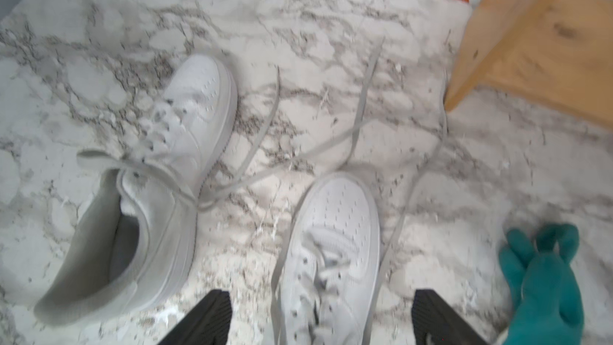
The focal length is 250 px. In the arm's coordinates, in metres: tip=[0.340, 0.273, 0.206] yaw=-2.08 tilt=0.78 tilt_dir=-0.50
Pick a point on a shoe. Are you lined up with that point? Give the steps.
Shoe: at (126, 264)
Going straight down, the gripper lands at: (316, 276)
Error right in the picture: about -0.169 m
Error up in the picture: about 0.007 m
Picture right, in the arm's axes = (cos(yaw), sin(yaw)) = (cos(-2.08), sin(-2.08)) = (-0.487, -0.873)
Picture up, in the arm's axes = (-sin(yaw), cos(yaw)) = (0.873, -0.487)
Move = error right * picture right + error up * picture up = -0.169 * (-0.487, -0.873) + 0.007 * (0.873, -0.487) = (0.088, 0.144) m
New position = tip + move = (0.340, 0.273) + (0.088, 0.144) = (0.428, 0.417) m
Distance to move = sqrt(0.088^2 + 0.144^2) = 0.169 m
Lined up (within 0.02 m)? 0.169 >= 0.02, so no
